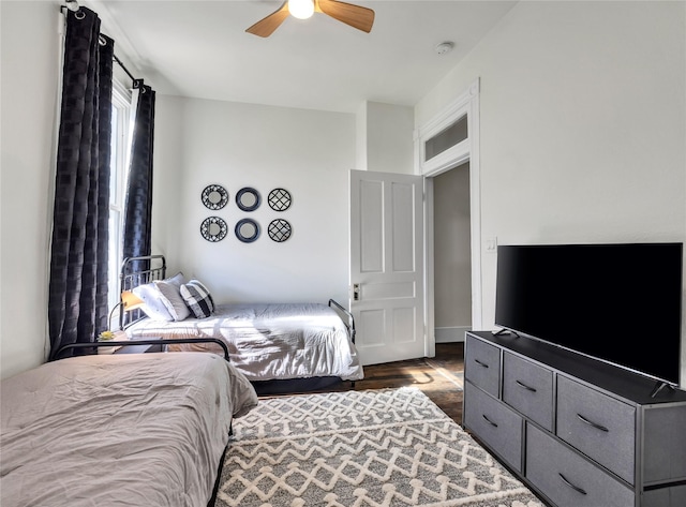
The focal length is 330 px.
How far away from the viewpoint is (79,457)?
3.24 feet

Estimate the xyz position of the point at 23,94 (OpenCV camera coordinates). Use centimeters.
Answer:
(-168, -83, 175)

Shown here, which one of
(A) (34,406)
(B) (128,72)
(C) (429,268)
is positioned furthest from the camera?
(C) (429,268)

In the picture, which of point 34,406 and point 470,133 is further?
point 470,133

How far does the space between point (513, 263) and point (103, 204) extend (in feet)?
9.29

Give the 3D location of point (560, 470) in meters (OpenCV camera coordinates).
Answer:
(0.99, 0.99, 1.52)

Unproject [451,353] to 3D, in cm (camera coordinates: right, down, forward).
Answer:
(133, 122, 406)

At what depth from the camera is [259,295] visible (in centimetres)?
409

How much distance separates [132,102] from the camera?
3.22 meters

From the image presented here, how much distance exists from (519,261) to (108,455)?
2179 mm

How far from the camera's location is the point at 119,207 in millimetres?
3115

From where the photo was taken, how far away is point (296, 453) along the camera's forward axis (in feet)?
6.68

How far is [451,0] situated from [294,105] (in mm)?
2261

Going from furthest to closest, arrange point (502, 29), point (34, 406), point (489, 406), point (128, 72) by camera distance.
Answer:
point (128, 72) > point (502, 29) > point (489, 406) > point (34, 406)

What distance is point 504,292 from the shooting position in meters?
2.19

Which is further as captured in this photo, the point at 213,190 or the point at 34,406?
the point at 213,190

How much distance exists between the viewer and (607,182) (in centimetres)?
173

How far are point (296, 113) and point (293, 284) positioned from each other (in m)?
2.17

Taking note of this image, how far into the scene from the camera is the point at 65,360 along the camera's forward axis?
1763 millimetres

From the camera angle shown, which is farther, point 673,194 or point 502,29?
point 502,29

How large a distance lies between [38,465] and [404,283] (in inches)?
128

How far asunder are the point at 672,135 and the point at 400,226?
248 centimetres

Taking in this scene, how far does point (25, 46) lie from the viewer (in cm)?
176
